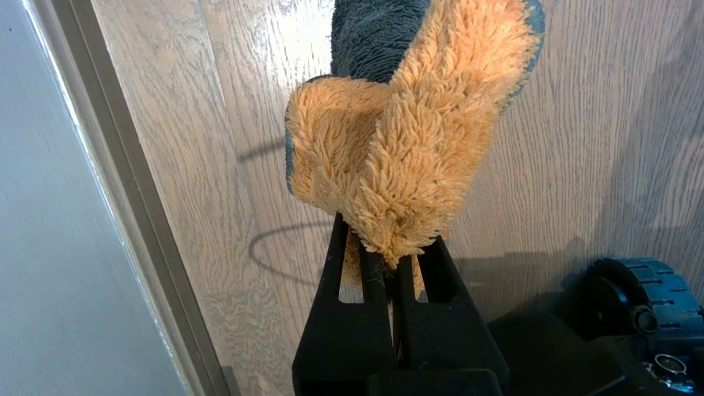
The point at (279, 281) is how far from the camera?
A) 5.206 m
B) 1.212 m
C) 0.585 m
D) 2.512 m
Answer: C) 0.585 m
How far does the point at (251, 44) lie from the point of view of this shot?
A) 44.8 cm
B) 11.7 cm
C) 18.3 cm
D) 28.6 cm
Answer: A) 44.8 cm
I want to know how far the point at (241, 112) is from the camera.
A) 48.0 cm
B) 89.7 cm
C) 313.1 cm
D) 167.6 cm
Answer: A) 48.0 cm
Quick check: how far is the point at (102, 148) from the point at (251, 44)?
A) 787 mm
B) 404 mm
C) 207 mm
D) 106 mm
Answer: C) 207 mm
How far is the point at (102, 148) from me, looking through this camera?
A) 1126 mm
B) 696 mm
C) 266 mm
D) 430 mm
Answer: D) 430 mm
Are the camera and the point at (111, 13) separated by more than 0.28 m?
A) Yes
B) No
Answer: A) Yes
